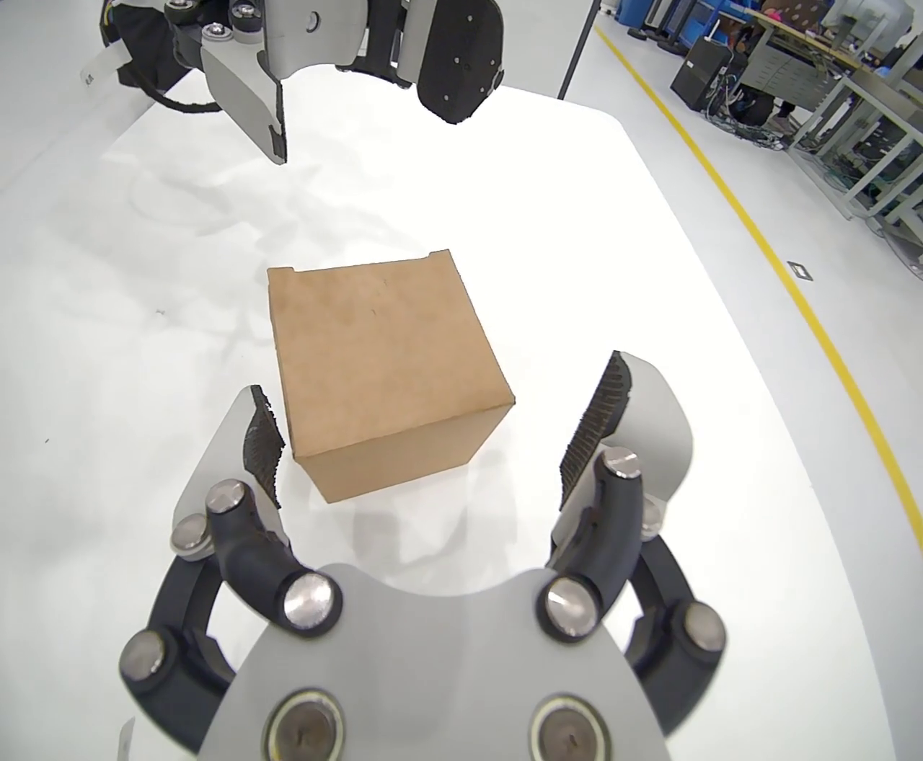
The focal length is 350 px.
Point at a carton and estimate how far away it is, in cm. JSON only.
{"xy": [382, 361], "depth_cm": 13.1}
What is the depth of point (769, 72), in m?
2.414
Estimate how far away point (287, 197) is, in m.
0.300
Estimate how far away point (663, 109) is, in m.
2.470
